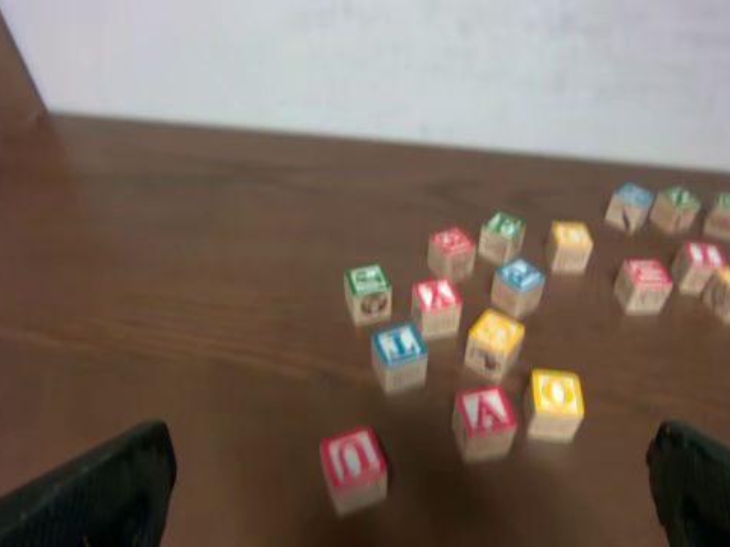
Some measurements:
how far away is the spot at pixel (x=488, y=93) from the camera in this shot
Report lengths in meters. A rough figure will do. Roughly 0.55 meters.
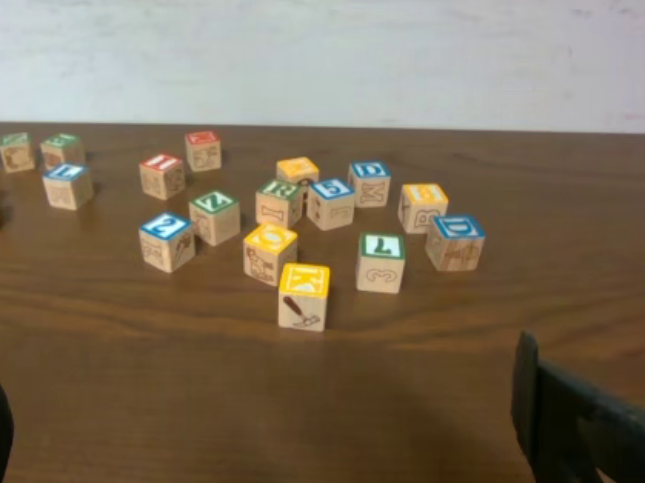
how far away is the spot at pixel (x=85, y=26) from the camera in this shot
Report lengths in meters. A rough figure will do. Roughly 0.52 meters.
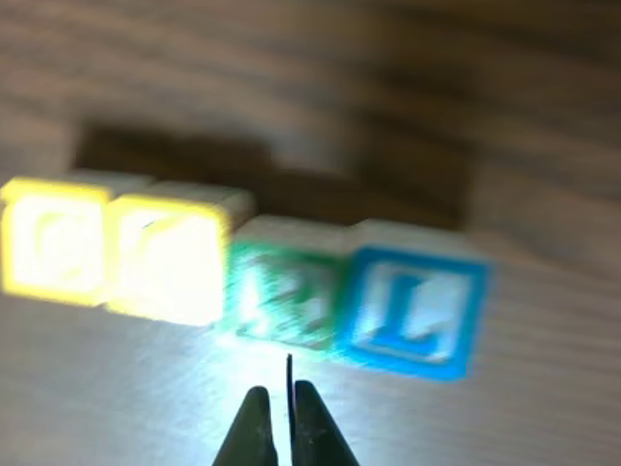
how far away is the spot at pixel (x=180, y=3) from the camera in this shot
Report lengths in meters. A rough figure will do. Roughly 0.14 meters.
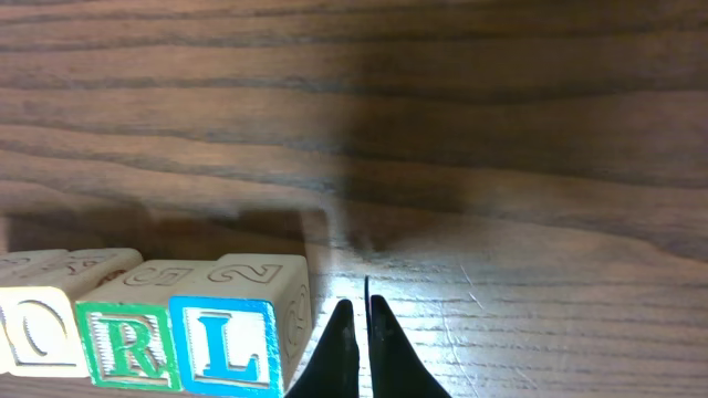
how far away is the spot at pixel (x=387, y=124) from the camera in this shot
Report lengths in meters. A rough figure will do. Roughly 0.11 meters.
